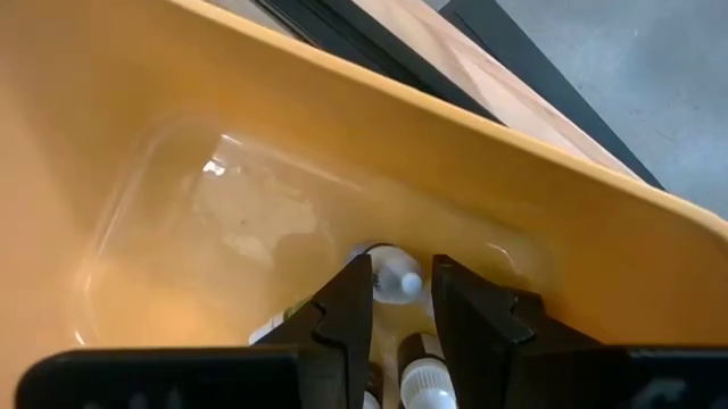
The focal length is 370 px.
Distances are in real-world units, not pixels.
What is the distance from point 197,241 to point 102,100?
2.39 inches

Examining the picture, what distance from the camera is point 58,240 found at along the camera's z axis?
0.138 m

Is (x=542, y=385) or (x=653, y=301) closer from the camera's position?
(x=542, y=385)

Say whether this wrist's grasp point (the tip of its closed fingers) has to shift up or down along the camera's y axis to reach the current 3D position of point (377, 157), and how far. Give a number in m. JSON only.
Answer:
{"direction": "up", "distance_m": 0.034}

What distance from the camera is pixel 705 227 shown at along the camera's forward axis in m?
0.071

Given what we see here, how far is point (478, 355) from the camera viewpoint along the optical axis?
70 mm

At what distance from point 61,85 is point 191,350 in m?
0.121

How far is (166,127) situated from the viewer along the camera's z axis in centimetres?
14.8

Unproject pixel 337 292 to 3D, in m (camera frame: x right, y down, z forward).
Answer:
(-0.007, 0.019, 0.079)

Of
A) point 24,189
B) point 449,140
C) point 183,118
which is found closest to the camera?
point 449,140

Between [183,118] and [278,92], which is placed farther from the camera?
[183,118]

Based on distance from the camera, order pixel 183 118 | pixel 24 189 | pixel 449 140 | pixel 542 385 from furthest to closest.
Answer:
1. pixel 183 118
2. pixel 24 189
3. pixel 449 140
4. pixel 542 385

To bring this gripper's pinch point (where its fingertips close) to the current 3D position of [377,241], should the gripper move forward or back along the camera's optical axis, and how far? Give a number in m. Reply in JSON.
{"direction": "forward", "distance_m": 0.037}

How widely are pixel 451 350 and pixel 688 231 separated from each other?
5.5 centimetres

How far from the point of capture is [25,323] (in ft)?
0.445

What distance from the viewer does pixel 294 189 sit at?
5.83 inches

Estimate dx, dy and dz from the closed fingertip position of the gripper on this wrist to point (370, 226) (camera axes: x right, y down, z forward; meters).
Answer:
(-0.010, -0.010, 0.037)

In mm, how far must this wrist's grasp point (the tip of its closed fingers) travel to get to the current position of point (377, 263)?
23

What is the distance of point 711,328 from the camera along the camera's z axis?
0.260 feet

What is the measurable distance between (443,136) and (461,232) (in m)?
0.070

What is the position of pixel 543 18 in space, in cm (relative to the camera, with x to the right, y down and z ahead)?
(45.7, -49.3, 96.3)

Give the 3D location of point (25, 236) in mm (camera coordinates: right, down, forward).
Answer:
(-120, 11, 127)

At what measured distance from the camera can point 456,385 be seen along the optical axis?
0.277ft

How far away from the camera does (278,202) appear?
0.488ft

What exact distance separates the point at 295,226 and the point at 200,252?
4.1 cm

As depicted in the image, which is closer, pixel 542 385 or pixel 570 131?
pixel 542 385

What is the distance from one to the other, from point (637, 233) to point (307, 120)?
0.091 m
